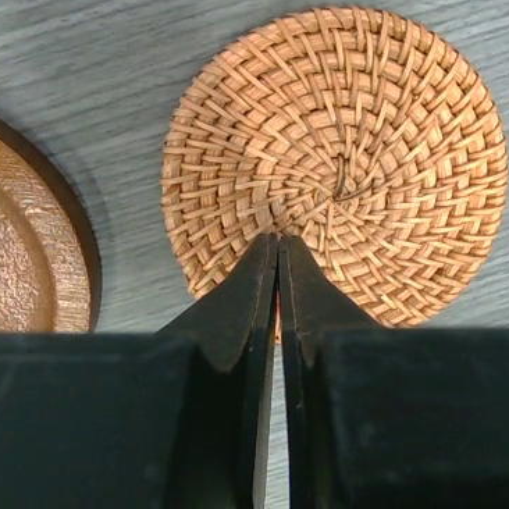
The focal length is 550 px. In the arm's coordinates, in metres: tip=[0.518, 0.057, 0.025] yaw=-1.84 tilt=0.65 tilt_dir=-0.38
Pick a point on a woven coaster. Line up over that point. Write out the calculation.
Woven coaster: pixel (363, 120)
Going straight down, the gripper lands at: (276, 246)
Error right in the image ≈ 0.022 m
Error up in the image ≈ 0.035 m
Image right, in the arm's axes = (cos(yaw), sin(yaw)) = (cos(-1.84), sin(-1.84)) = (-0.266, -0.964)
Image up, in the arm's axes = (-sin(yaw), cos(yaw)) = (0.964, -0.266)
Move = error right × image right + error up × image up = 0.022 × (-0.266, -0.964) + 0.035 × (0.964, -0.266) = (0.028, -0.031) m
Target = tip + move = (0.518, 0.057) + (0.028, -0.031) = (0.546, 0.026) m
Distance to move = √(0.028² + (-0.031)²) = 0.042 m
Lined up before moving (within 0.02 m)? 0.042 ≥ 0.02, so no
